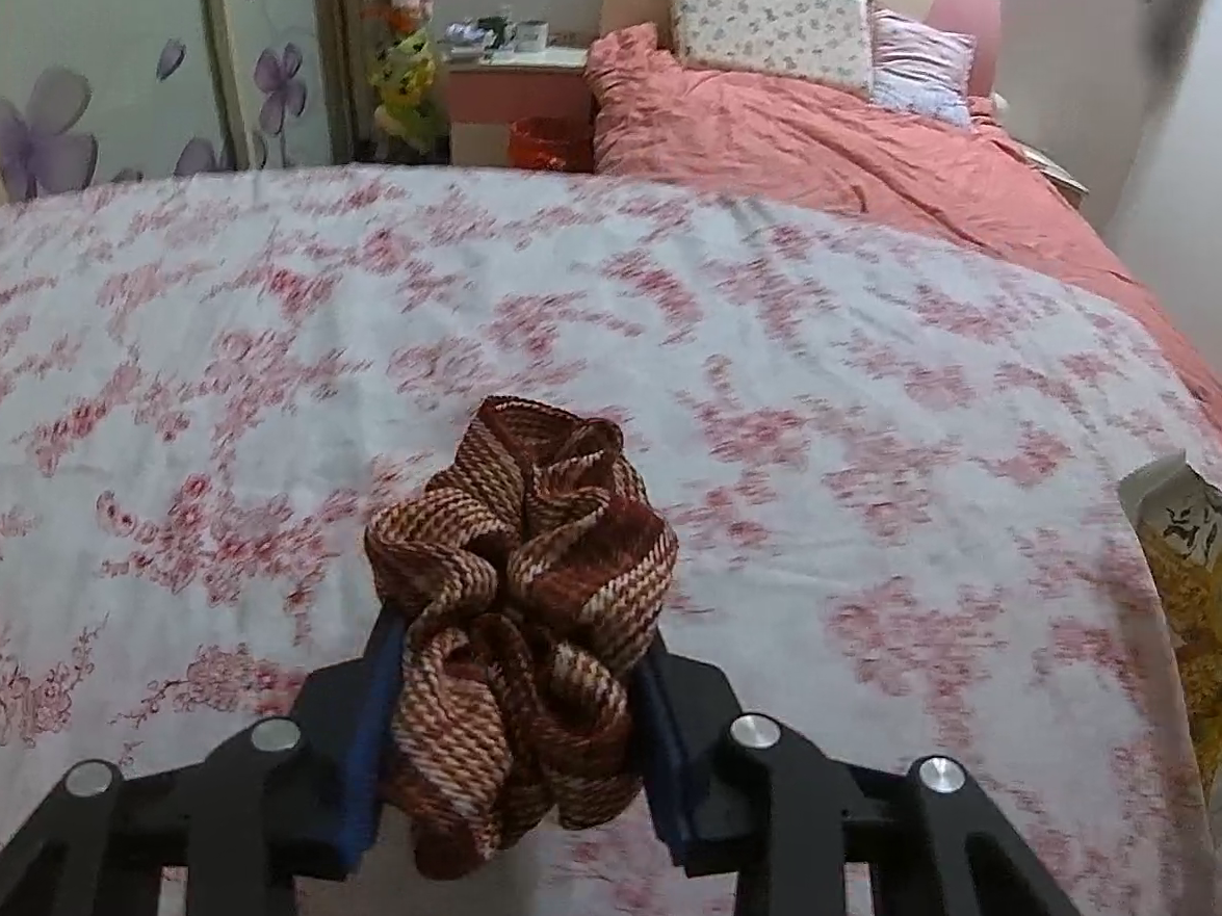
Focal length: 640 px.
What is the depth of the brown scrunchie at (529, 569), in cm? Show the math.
Actual size ≈ 4.1 cm
Opposite edges: (406, 642), (656, 623)
Size in the image = √((656 − 406)² + (642 − 623)²) = 251 px
Depth = focal length × actual size / size in the image = 640 × 4.1 / 251 = 10.5 cm
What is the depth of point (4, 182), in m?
0.643
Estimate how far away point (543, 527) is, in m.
0.116
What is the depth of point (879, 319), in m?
0.262
